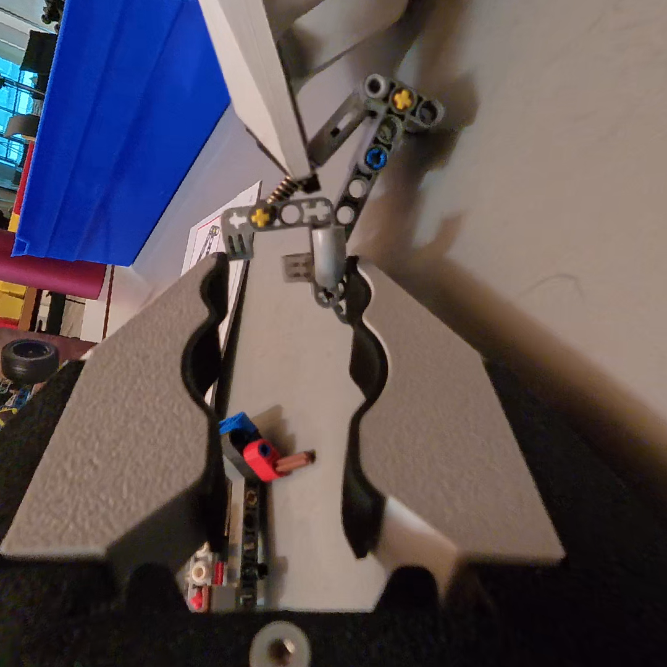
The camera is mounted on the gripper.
From where the picture was taken, the spot at column 417, row 204 is about 149 millimetres away.
Taking depth into account, the spot at column 433, row 78 and the spot at column 505, row 162 are 47 millimetres apart.
The range from the camera to the spot at column 505, row 162 is 125 millimetres.
For the spot at column 381, row 616 versus the spot at column 570, row 5, the deeper object is the spot at column 570, row 5.
distance from the spot at column 627, row 505 to the spot at column 570, row 5 is roughly 110 millimetres
